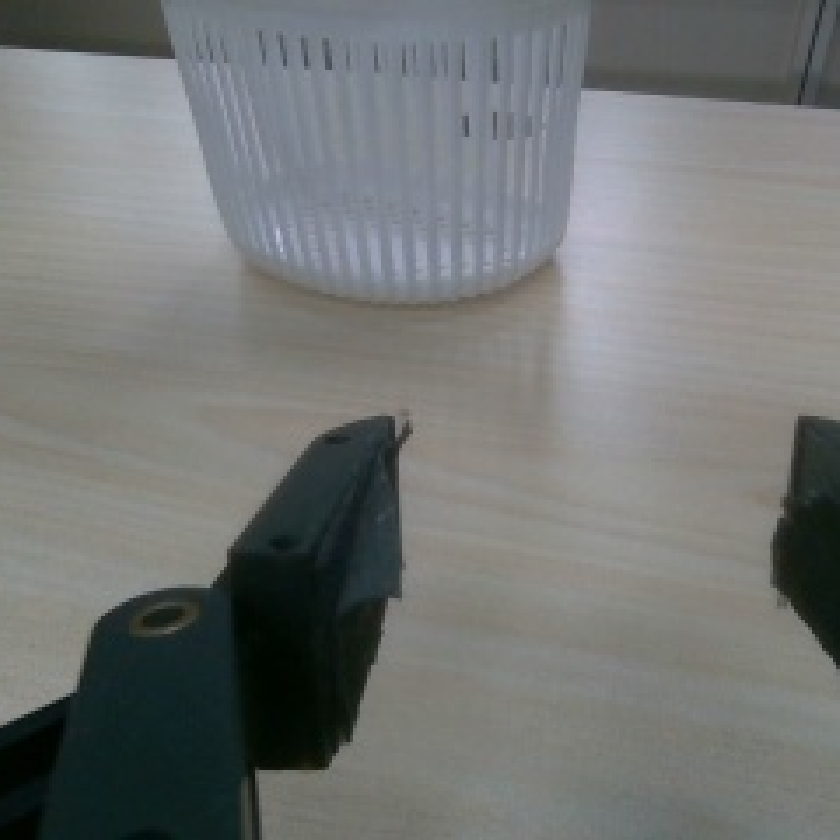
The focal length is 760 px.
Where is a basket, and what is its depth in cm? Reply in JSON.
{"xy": [383, 110], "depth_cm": 20.8}
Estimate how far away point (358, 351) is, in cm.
23.2
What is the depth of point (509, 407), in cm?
21.2
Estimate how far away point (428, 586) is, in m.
0.163
